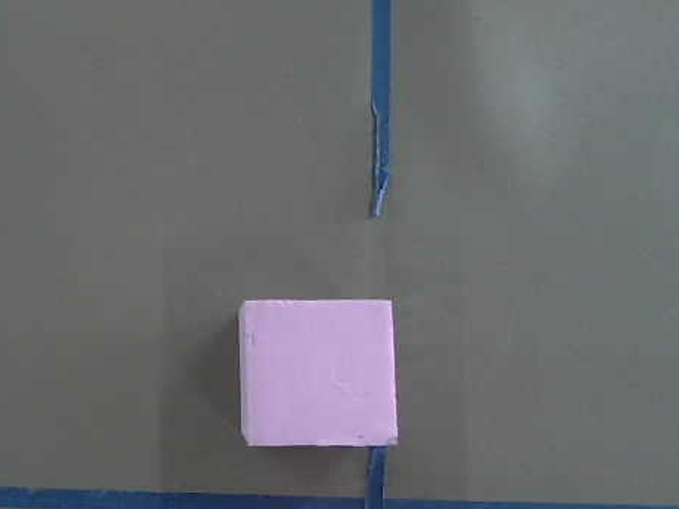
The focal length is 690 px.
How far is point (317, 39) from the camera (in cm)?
36.0
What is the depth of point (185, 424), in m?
0.337
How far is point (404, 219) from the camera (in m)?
0.353
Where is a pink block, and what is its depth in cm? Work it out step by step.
Location: (316, 359)
Edge pixels: (240, 373), (393, 373)
Span in pixels = 393 - 240 = 153 px
Physical span ≈ 6.3 cm
Depth = focal length × physical span / span in pixels = 690 × 6.3 / 153 = 28.4 cm
